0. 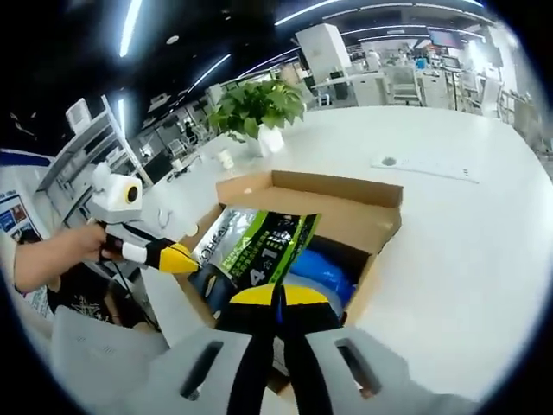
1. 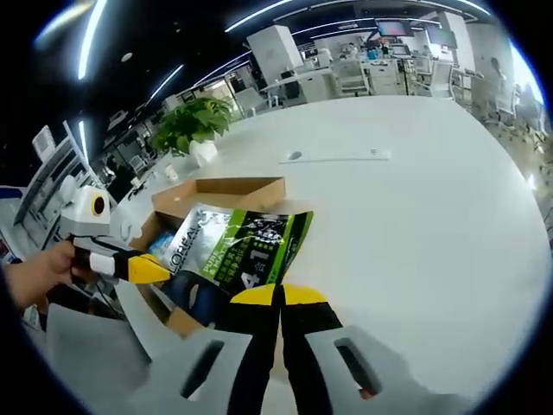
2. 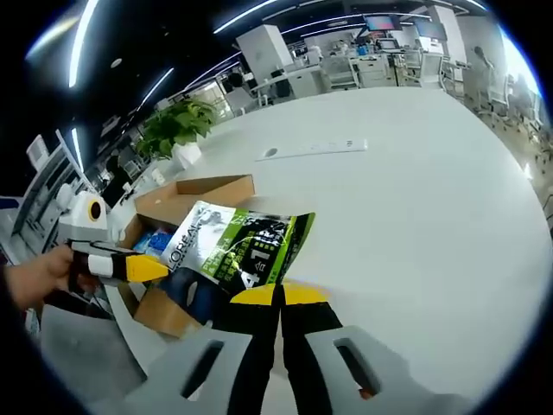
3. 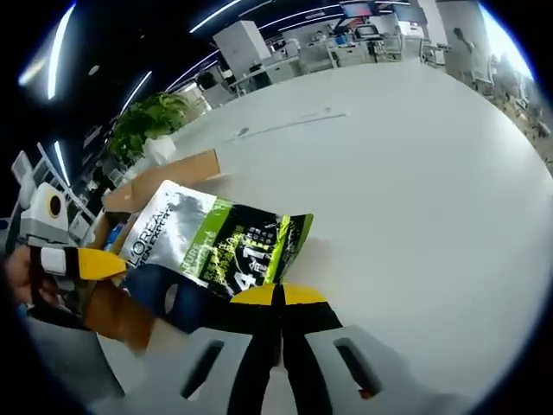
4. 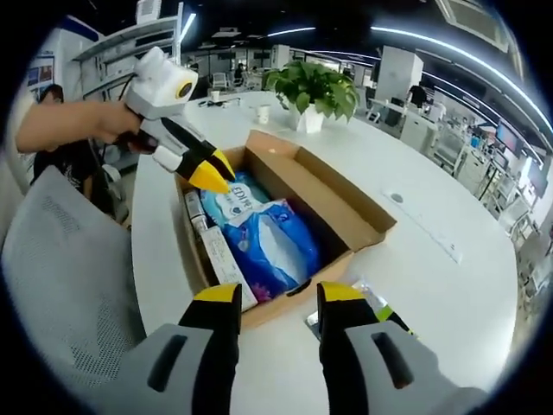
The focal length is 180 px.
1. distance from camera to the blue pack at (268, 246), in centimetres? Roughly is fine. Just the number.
21
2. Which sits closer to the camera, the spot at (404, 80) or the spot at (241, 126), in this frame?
spot at (241, 126)
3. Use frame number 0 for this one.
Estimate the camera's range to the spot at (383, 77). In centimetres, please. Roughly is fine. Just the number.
205
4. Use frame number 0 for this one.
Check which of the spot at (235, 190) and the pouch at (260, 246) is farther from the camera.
spot at (235, 190)
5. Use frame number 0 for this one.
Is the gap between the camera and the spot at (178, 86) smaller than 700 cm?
Yes
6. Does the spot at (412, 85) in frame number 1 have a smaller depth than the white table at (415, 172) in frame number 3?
No
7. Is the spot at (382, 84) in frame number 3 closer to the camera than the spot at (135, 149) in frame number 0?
Yes
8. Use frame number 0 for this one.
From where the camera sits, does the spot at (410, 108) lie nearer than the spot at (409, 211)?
No
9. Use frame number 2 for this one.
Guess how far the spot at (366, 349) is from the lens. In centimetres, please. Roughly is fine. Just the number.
4
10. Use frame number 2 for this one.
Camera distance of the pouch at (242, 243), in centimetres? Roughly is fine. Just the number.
16
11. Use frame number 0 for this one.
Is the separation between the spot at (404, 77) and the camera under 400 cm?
Yes
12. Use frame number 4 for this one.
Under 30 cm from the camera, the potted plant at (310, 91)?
No
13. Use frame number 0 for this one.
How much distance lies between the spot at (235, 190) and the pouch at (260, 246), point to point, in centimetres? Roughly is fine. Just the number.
23
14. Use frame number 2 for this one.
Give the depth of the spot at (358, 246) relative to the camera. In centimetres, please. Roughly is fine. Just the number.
21
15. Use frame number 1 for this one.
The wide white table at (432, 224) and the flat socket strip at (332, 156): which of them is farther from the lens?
flat socket strip
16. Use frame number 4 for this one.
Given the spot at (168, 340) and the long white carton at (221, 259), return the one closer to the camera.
spot at (168, 340)
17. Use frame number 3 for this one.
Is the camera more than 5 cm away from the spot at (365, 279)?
Yes
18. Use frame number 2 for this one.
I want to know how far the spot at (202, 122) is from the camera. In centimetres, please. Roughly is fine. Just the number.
63
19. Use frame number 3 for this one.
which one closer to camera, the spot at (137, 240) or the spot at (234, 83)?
spot at (137, 240)
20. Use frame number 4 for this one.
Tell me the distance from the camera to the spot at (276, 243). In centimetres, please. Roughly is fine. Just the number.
21
